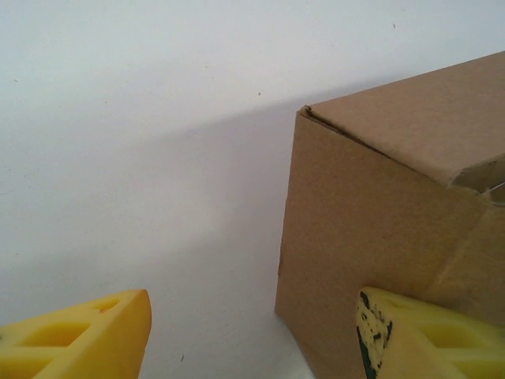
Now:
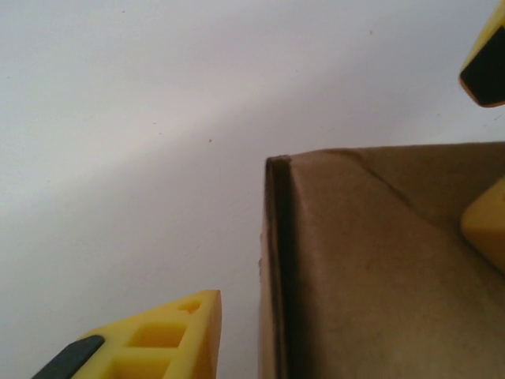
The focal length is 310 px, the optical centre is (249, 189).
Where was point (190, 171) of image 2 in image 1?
[241, 116]
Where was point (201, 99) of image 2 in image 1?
[246, 51]
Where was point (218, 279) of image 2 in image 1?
[271, 211]
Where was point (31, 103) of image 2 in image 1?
[70, 17]
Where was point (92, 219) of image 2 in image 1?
[153, 144]
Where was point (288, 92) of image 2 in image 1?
[323, 63]
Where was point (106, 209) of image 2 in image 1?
[165, 137]
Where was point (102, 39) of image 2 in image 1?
out of view
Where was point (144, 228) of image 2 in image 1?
[203, 159]
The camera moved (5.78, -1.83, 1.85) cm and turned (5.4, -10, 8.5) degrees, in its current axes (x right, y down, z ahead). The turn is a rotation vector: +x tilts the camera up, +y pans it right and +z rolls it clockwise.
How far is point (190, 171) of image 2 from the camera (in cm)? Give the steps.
Same point in image 1: (241, 116)
Lens distortion: small
Corrected for the turn = (241, 116) rotated by (-5.4, 10, -8.5) degrees = (286, 144)
Parallax in x = 286 - 190 = 96 px
Pixels from centre = 286 - 249 = 37 px
Depth = (focal length · move right - pixels from centre · move ahead) / parallax = (310 · 5.78 - 37 · 1.85) / 96 = (1791.8 - 68.45) / 96 = 1723.35 / 96 = 18.0 cm
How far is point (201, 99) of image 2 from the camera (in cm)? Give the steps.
Same point in image 1: (246, 51)
Lens distortion: small
Corrected for the turn = (246, 51) rotated by (-5.4, 10, -8.5) degrees = (282, 82)
Parallax in x = 282 - 201 = 81 px
Pixels from centre = 282 - 249 = 33 px
Depth = (focal length · move right - pixels from centre · move ahead) / parallax = (310 · 5.78 - 33 · 1.85) / 81 = (1791.8 - 61.05) / 81 = 1730.75 / 81 = 21.4 cm
